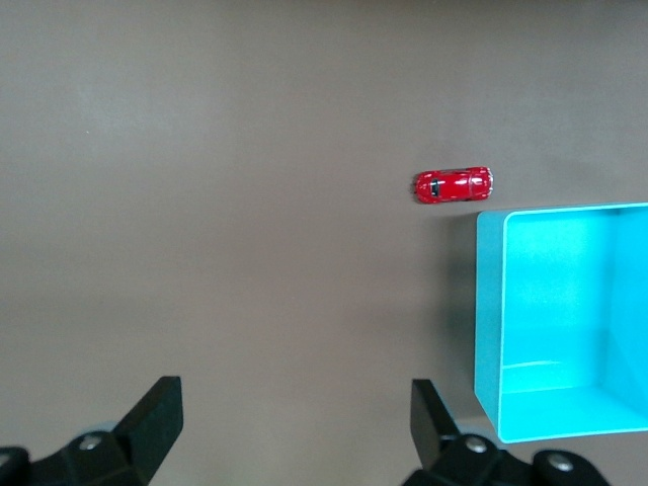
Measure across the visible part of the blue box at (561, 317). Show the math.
Physical size ~ 32.5 cm
Endpoints: (561, 208), (561, 436)
Size in pixels = 436 - 208 = 228 px
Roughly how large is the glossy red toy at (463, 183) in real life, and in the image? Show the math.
Physical size ~ 10.8 cm
Endpoints: (414, 187), (491, 182)
Size in pixels = sqrt((491 - 414)**2 + (187 - 182)**2) = 77 px
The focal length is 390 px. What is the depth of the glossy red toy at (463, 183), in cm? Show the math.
Depth = focal length * physical size / size in pixels = 390 * 10.8 / 77 = 54.7 cm
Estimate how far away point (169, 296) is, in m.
0.577
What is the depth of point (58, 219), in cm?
54.8
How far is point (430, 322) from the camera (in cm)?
60.6
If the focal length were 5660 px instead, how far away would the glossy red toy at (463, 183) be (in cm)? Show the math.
Depth = focal length * physical size / size in pixels = 5660 * 10.8 / 77 = 793.9 cm
